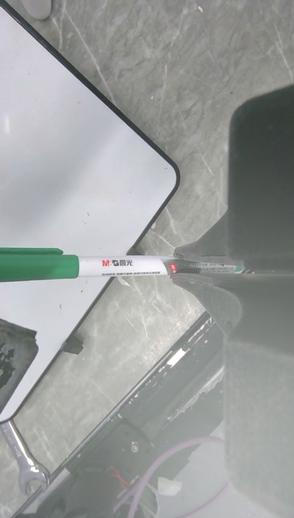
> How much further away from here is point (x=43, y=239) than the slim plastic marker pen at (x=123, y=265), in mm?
157 millimetres behind.
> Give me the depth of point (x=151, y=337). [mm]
Roughly 377 millimetres.
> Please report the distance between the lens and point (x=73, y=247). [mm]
Roughly 303 millimetres from the viewpoint.
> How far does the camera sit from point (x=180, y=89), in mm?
Its depth is about 354 millimetres.
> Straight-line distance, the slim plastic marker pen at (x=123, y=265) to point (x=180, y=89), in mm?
That's roughly 325 millimetres.
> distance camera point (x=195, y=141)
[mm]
The depth is 358 millimetres.
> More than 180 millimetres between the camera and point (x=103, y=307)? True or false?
True
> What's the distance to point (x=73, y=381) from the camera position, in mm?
That's 383 millimetres.
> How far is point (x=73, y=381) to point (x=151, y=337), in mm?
Looks like 132 millimetres.
